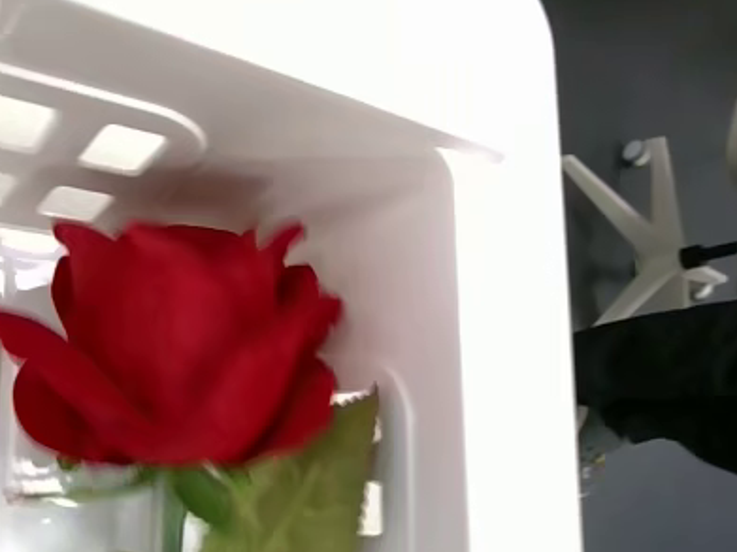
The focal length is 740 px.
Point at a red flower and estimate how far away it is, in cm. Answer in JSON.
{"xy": [149, 345], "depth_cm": 18.2}
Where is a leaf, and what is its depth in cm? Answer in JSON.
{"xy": [289, 537], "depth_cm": 19.9}
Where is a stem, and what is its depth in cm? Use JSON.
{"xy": [172, 513], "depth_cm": 22.6}
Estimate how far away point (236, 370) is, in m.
0.19
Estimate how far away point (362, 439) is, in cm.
20.0
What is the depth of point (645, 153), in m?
1.87
